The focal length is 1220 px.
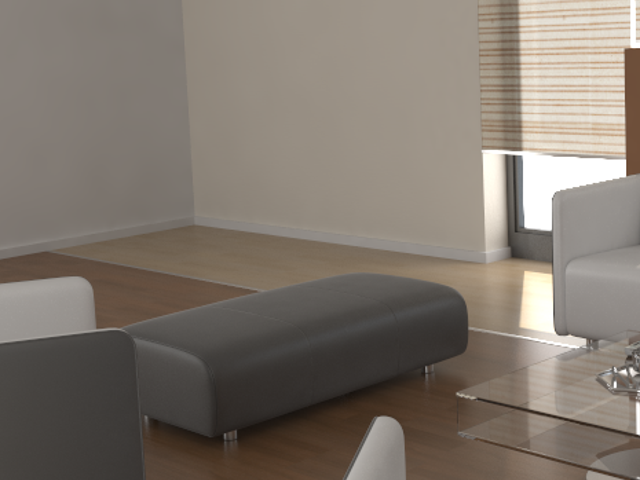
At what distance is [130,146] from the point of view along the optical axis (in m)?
8.45

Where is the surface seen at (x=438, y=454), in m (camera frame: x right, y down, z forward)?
(0.38, 0.68, 3.90)

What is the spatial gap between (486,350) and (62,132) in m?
3.99

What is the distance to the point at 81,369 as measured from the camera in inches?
116

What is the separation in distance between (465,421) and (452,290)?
1.32 metres

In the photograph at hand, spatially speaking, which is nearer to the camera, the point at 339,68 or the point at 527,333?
the point at 527,333

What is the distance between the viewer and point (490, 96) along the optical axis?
6.72 m

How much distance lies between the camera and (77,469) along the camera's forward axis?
9.75 feet

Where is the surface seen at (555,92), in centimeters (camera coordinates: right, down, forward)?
(125, -78, 640)

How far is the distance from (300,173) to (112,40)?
63.0 inches

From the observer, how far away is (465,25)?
6.79 meters

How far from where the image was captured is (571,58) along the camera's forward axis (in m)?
6.29

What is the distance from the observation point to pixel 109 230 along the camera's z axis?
27.6 feet

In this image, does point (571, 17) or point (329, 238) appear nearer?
point (571, 17)

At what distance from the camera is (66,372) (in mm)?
2931

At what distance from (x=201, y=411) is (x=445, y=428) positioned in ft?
2.70

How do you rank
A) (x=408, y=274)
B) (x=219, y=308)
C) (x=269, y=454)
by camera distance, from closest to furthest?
1. (x=269, y=454)
2. (x=219, y=308)
3. (x=408, y=274)

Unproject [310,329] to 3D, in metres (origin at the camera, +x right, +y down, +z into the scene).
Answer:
(-0.03, 0.31, 4.27)

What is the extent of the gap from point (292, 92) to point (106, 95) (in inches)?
51.7

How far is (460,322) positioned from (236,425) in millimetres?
1135

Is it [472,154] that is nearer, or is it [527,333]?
[527,333]

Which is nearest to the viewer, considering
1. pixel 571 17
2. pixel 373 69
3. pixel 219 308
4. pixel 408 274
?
pixel 219 308

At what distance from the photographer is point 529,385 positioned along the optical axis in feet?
11.7
